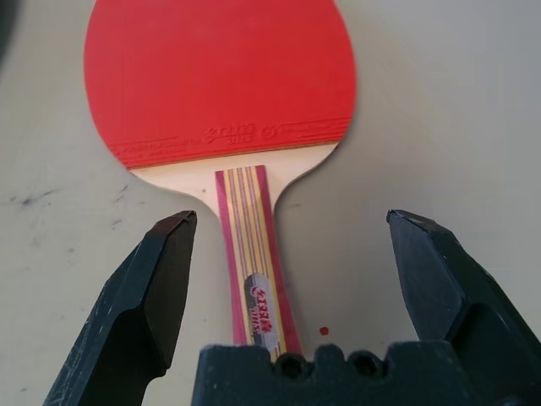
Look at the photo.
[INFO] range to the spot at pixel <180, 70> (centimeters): 18.2
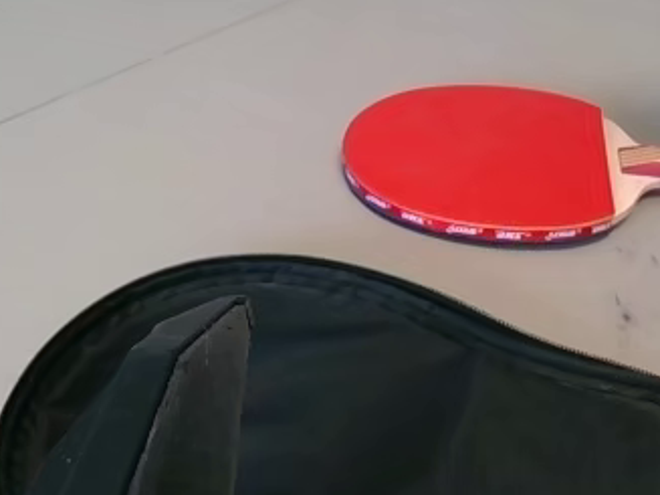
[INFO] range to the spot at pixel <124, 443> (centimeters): 8.6
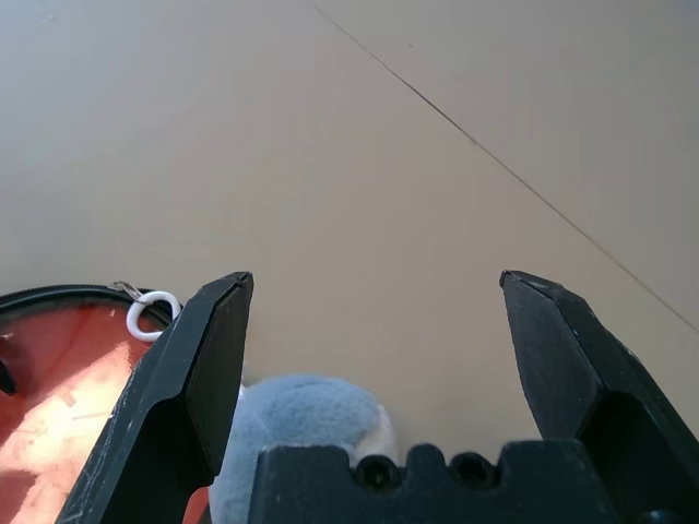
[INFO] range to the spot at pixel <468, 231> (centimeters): 33.5
